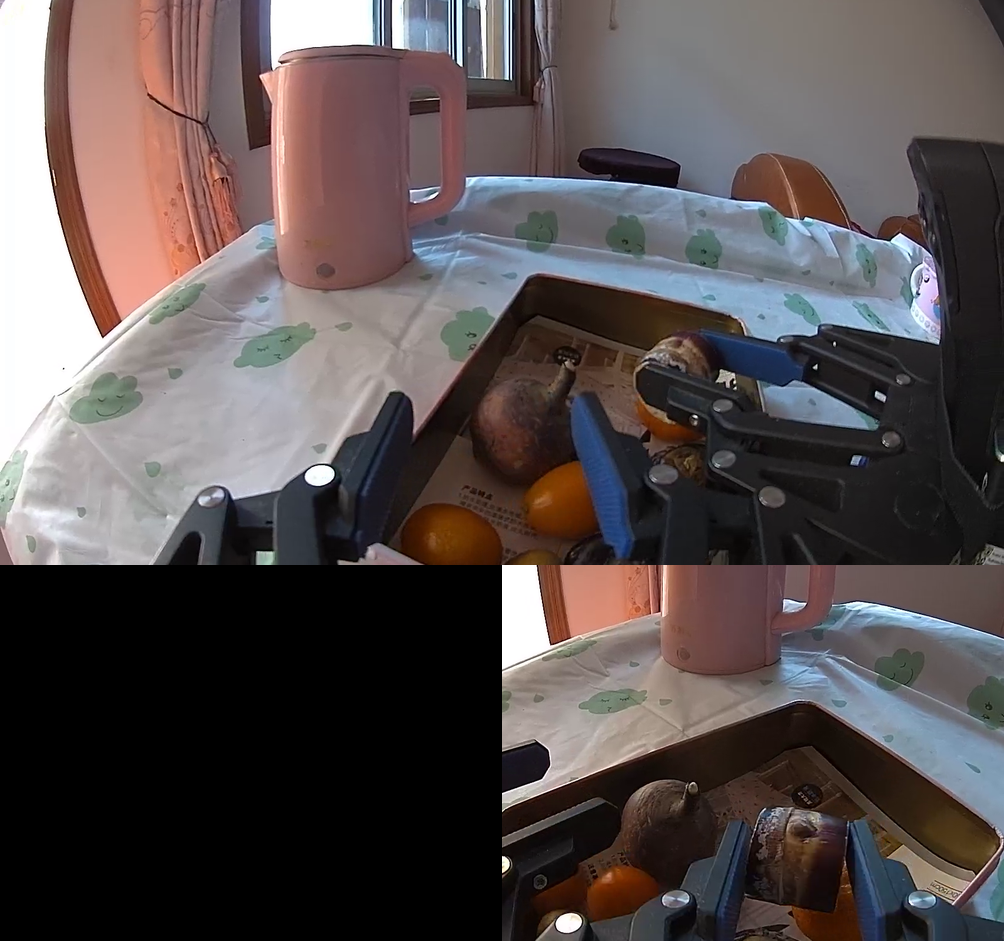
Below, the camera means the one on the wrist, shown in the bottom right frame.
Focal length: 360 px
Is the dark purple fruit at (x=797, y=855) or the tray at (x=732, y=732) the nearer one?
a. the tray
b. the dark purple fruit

b

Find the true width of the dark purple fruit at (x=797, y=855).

28 mm

